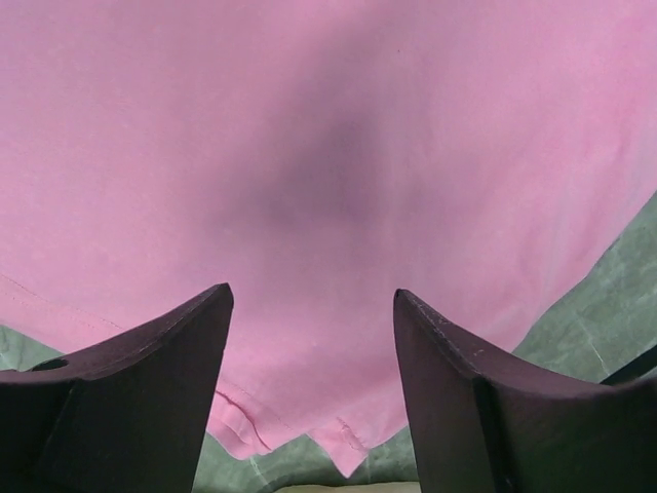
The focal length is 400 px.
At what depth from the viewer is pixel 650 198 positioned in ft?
0.707

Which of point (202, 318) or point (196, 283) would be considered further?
point (196, 283)

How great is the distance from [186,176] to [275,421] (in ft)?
0.495

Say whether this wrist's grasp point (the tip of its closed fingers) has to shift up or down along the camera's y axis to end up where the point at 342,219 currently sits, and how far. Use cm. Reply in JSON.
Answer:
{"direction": "up", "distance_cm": 3.3}

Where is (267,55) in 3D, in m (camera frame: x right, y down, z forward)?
(-0.026, -0.084, 0.174)

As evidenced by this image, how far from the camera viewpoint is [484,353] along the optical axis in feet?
0.283

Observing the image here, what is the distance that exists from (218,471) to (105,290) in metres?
0.138

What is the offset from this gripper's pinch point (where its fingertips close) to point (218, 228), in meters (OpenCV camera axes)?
(-0.047, -0.028, 0.047)

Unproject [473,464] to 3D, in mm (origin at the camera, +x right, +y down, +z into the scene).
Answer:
(26, 37, 69)

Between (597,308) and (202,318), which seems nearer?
(202,318)

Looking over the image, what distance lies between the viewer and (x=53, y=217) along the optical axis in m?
0.189

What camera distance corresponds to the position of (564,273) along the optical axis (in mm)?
226

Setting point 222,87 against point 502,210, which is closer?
point 222,87

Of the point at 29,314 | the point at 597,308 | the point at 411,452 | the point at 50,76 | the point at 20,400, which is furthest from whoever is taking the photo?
the point at 411,452

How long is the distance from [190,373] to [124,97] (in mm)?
131

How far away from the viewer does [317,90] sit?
0.592 ft

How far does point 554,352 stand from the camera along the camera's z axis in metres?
0.244

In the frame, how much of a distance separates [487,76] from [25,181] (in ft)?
0.715

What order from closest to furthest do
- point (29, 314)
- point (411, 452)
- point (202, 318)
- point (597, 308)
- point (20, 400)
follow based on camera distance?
point (20, 400) → point (202, 318) → point (29, 314) → point (597, 308) → point (411, 452)

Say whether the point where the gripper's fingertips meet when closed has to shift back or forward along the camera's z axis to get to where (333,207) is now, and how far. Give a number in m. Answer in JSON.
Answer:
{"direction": "forward", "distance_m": 0.050}

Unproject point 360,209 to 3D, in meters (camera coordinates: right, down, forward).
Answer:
(0.017, -0.020, 0.201)

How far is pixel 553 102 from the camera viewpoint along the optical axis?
0.623 ft

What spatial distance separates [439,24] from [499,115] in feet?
0.165

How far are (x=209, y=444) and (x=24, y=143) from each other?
0.628 feet

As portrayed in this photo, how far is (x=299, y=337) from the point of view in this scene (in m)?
0.224

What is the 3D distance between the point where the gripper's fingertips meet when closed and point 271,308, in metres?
0.072

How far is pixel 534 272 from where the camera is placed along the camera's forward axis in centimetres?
22.4
